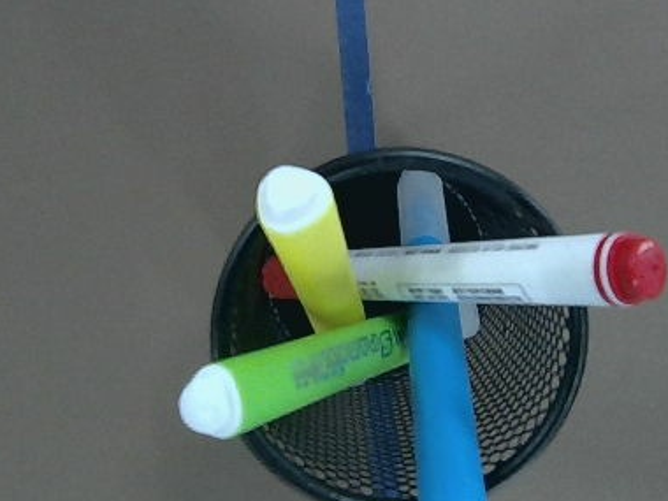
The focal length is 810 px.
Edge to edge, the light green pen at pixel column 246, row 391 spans 15 millimetres.
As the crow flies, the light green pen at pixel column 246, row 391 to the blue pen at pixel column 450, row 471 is 48 millimetres.
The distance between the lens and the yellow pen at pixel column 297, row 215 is 166 millimetres.
